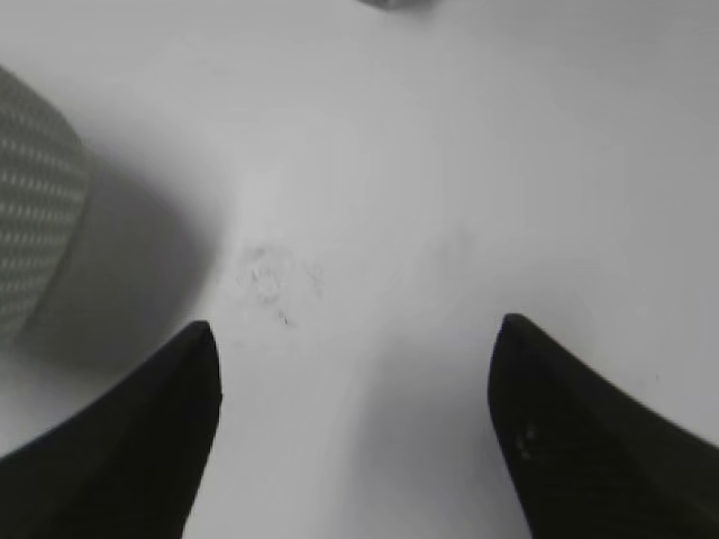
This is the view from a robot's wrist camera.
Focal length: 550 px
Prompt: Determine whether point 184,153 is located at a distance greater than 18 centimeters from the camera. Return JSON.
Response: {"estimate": true}

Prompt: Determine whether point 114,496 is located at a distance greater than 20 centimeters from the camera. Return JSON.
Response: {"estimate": false}

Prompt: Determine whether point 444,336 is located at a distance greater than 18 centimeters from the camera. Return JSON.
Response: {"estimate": true}

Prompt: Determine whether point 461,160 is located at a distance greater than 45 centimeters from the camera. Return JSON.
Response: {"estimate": false}

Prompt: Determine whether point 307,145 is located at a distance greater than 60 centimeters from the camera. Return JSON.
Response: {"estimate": false}

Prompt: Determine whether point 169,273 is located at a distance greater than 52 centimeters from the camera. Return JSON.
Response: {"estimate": false}

